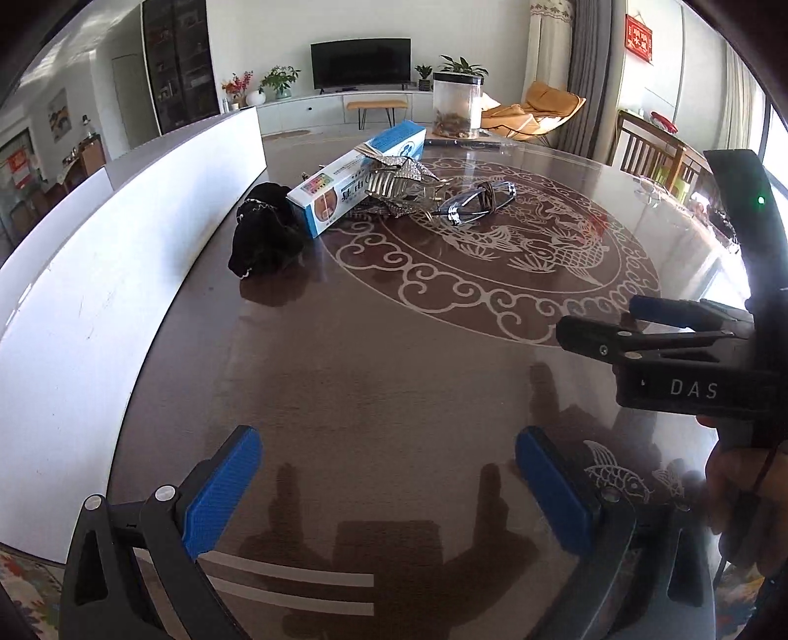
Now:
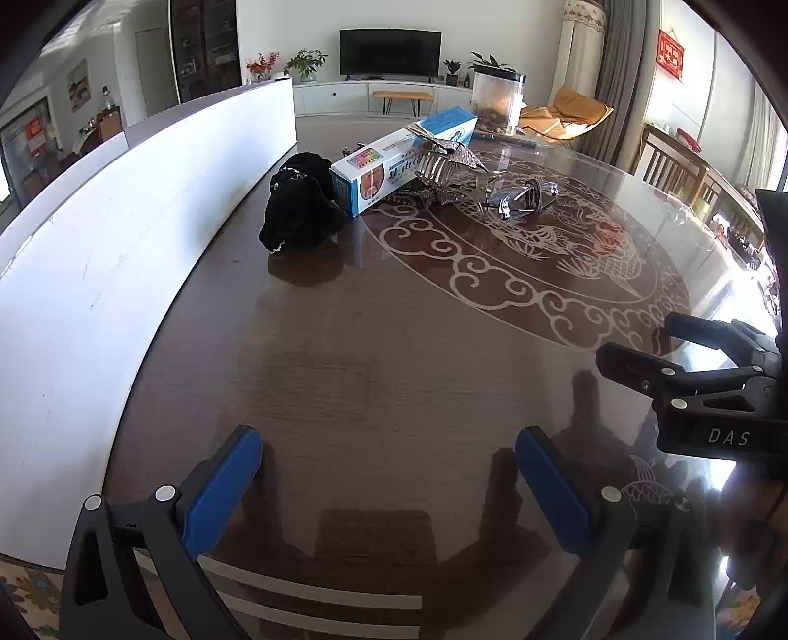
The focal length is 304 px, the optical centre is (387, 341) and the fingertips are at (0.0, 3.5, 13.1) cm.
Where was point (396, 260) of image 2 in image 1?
[350, 276]
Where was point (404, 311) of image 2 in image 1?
[356, 322]
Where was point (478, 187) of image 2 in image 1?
[426, 197]
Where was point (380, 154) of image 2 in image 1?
[331, 178]
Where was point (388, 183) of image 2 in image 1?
[342, 204]
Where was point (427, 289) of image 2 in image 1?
[378, 299]
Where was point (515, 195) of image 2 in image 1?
[464, 200]
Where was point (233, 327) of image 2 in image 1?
[212, 348]
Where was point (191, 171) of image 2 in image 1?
[168, 207]
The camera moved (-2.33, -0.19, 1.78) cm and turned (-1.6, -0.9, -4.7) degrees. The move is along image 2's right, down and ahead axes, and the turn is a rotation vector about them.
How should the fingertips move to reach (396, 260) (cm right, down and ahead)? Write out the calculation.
Match in image 1: (350, 276)
Lens distortion: small
Without the rotation = (350, 276) rotated by (1.6, 0.9, 4.7) degrees = (360, 265)
Disparity in x = 360 - 396 = -36 px
Pixels from centre = 360 - 387 = -27 px
Depth = (focal length × move right - pixels from centre × move ahead) / disparity = (304 × (-2.33) - (-27) × 1.78) / (-36) = (-708.32 - (-48.06)) / (-36) = -660.26 / (-36) = 18.3 cm
Right of the camera = (x - centre x) × depth / focal length = (396 - 387) × 18.3 / 304 = 0.5 cm
Down from the camera = (y - centre y) × depth / focal length = (260 - 341) × 18.3 / 304 = -4.9 cm
Offset = (right, down, depth) - fingertips = (0.5, -4.9, 18.3) - (0.0, 3.5, 13.1) = (0.5, -8.4, 5.2) cm
If I closed now, would that point be between the fingertips? no
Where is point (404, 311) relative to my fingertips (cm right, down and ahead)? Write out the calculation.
Match in image 1: (356, 322)
Lens distortion: small
Without the rotation = (356, 322) rotated by (1.6, 0.9, 4.7) degrees = (363, 311)
Disparity in x = 363 - 404 = -41 px
Pixels from centre = 363 - 387 = -24 px
Depth = (focal length × move right - pixels from centre × move ahead) / disparity = (304 × (-2.33) - (-24) × 1.78) / (-41) = (-708.32 - (-42.72)) / (-41) = -665.6 / (-41) = 16.2 cm
Right of the camera = (x - centre x) × depth / focal length = (404 - 387) × 16.2 / 304 = 0.9 cm
Down from the camera = (y - centre y) × depth / focal length = (311 - 341) × 16.2 / 304 = -1.6 cm
Offset = (right, down, depth) - fingertips = (0.9, -1.6, 16.2) - (0.0, 3.5, 13.1) = (0.9, -5.1, 3.1) cm
If I closed now, would that point be between the fingertips? no
